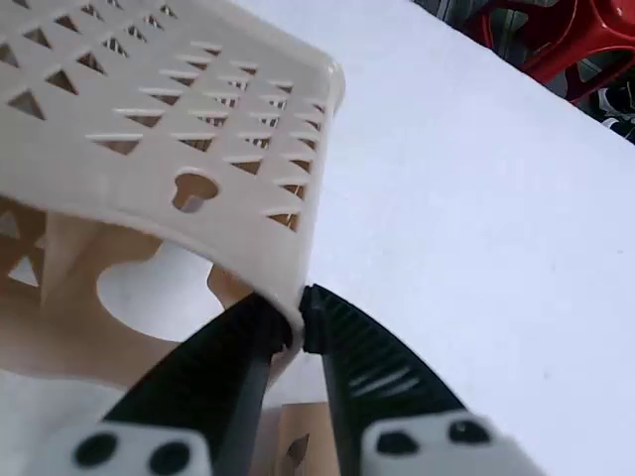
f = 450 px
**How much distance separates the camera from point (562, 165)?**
0.379 m

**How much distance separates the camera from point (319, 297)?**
0.128 m

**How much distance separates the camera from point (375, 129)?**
0.323 m

